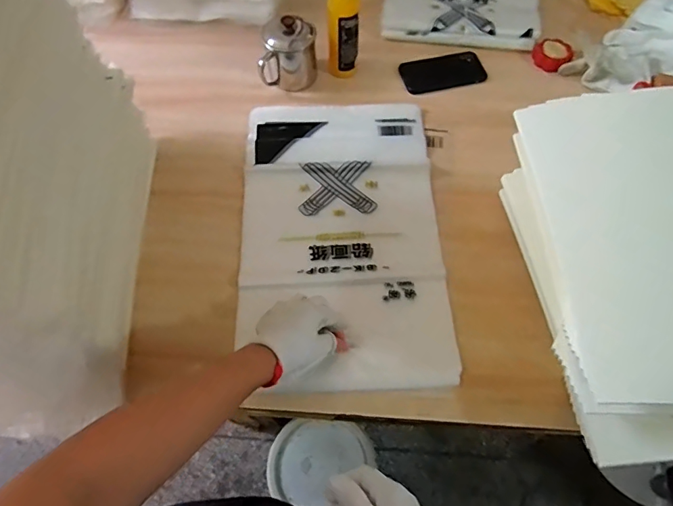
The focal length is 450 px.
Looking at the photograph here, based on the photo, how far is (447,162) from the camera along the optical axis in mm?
717

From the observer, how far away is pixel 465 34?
814 mm

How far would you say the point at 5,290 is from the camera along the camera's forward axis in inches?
13.63

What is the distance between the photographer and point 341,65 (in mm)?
778

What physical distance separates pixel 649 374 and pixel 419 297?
27.5 cm

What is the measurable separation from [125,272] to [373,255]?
0.327 metres

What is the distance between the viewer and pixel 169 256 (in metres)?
0.643

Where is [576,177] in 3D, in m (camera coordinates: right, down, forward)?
(0.293, -0.093, 0.544)

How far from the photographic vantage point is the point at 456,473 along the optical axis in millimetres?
1192

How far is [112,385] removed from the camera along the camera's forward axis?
512mm

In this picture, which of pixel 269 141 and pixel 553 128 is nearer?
pixel 553 128

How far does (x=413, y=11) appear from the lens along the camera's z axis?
82.9cm

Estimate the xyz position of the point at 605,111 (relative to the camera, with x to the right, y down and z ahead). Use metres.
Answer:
(0.325, -0.171, 0.538)

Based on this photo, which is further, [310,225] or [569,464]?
[569,464]

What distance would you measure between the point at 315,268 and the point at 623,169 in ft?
1.309

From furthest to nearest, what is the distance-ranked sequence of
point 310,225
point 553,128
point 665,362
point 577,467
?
point 577,467
point 310,225
point 553,128
point 665,362

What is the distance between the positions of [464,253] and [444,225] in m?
0.052

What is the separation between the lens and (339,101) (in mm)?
779

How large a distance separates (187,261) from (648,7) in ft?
2.872

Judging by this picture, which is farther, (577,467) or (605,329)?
(577,467)

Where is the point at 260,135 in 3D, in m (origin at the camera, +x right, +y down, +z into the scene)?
(-0.123, -0.191, 0.734)

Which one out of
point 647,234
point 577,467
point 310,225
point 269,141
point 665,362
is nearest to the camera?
point 665,362

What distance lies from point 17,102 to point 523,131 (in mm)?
546
